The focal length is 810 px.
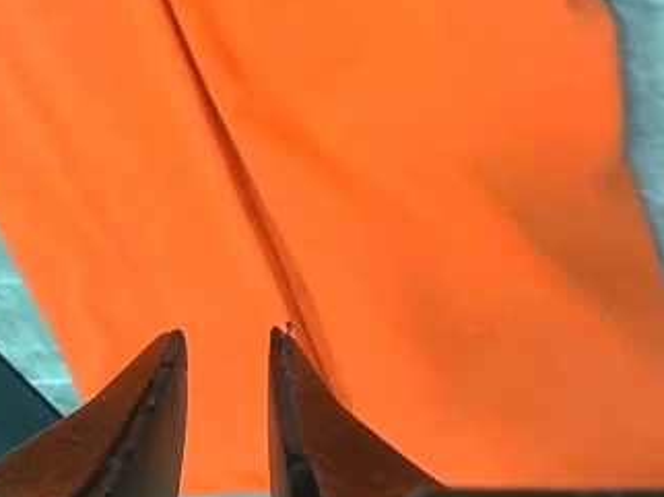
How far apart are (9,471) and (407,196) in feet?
0.50

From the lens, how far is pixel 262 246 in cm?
24.7

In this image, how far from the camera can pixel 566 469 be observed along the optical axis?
0.25 metres

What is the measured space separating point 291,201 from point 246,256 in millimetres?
30

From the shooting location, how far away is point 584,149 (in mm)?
197

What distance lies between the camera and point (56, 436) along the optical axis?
9.3cm

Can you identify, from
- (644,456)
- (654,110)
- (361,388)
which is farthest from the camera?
(361,388)

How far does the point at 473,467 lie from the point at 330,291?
0.08 metres

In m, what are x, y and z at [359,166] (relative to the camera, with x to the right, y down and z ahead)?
(0.007, -0.022, 0.221)

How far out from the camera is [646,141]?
194mm

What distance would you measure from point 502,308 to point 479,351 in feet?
0.06

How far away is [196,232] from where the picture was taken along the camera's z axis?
0.836ft

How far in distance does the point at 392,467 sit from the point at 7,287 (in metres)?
0.26

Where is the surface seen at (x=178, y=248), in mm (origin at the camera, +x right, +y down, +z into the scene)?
(-50, 0, 261)

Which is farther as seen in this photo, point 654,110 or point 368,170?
point 368,170

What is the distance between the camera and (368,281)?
24.0 cm

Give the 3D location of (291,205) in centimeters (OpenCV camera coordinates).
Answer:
(-1.2, -1.2, 23.5)

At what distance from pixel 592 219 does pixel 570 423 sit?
69 mm

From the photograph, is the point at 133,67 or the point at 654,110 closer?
the point at 654,110

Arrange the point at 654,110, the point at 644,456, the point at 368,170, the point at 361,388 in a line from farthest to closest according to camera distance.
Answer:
the point at 361,388
the point at 644,456
the point at 368,170
the point at 654,110

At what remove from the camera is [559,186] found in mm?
205

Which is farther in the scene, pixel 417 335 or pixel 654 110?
pixel 417 335

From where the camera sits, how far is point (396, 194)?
0.22m
